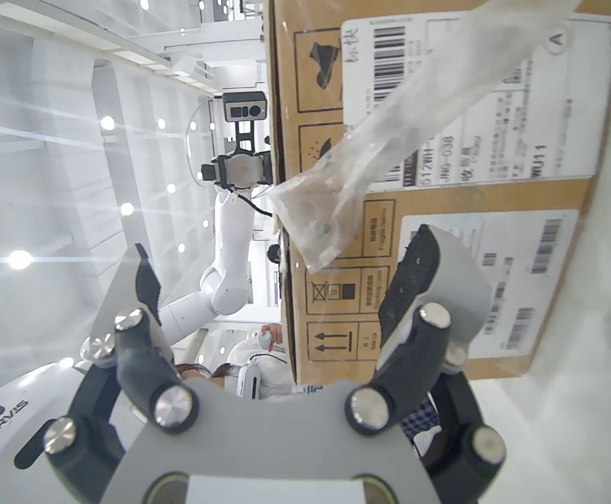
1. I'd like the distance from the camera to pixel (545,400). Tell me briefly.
Roughly 0.18 m from the viewpoint.
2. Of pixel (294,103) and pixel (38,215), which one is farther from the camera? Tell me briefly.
I'd go with pixel (38,215).
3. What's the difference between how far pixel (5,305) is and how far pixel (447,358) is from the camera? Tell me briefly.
It's 2.56 m farther away.
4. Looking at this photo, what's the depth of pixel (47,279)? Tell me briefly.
Somewhere near 3.18 m.
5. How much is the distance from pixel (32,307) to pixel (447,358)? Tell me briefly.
~4.71 m
